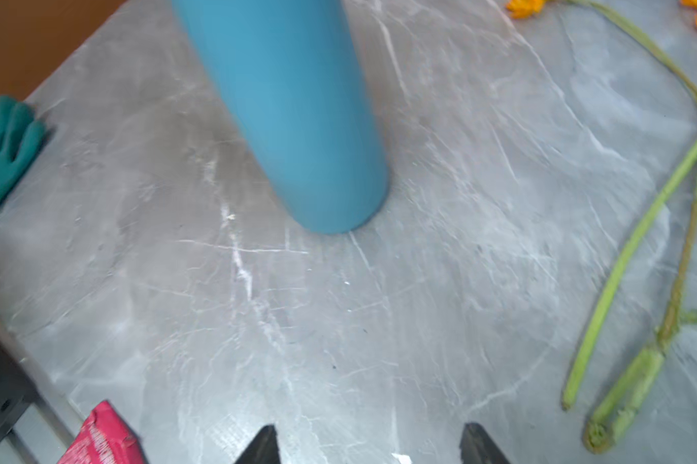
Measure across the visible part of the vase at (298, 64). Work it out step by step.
Real span ≈ 7.7 cm
Endpoints: (225, 103), (351, 36)
Span in the image = √((351 - 225)² + (103 - 36)²) = 143 px
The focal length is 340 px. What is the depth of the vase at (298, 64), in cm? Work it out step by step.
Depth = focal length · real span / span in the image = 340 · 7.7 / 143 = 18.3 cm
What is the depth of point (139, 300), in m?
0.32
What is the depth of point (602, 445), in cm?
21.4
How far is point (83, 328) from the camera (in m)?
0.32
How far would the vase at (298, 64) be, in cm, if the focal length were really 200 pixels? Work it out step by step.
Depth = focal length · real span / span in the image = 200 · 7.7 / 143 = 10.8 cm
